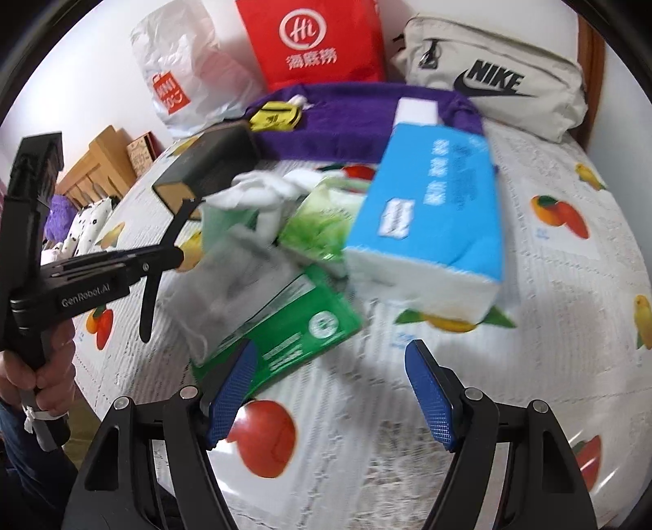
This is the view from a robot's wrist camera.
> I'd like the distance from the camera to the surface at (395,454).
About 4.5 inches.
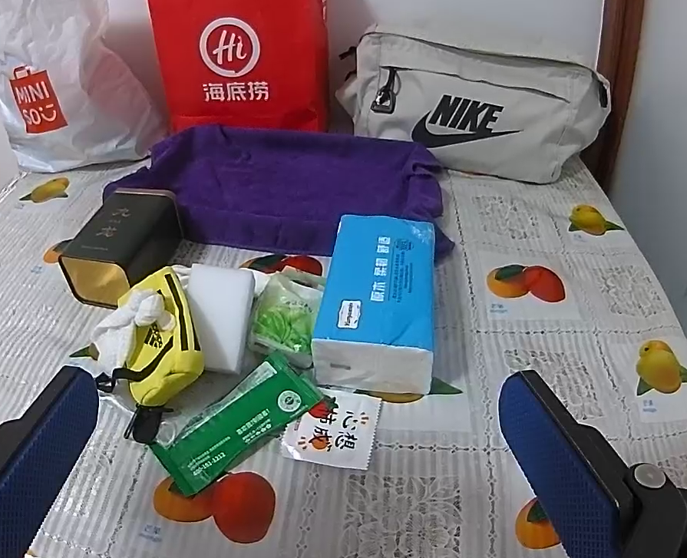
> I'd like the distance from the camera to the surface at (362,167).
About 24.0 inches.
